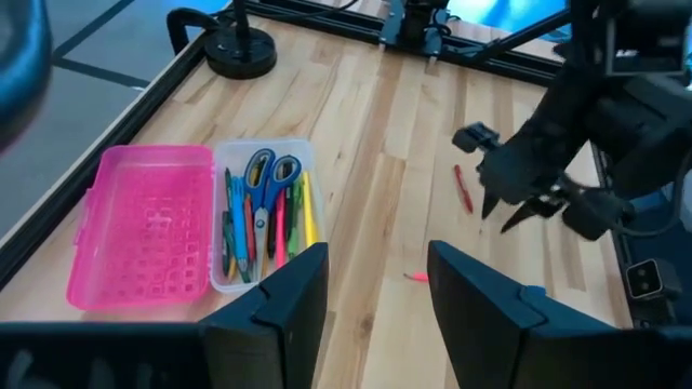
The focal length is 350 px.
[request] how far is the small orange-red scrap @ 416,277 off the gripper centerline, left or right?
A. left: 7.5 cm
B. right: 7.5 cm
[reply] B
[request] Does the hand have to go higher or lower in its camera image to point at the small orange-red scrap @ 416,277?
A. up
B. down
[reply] B
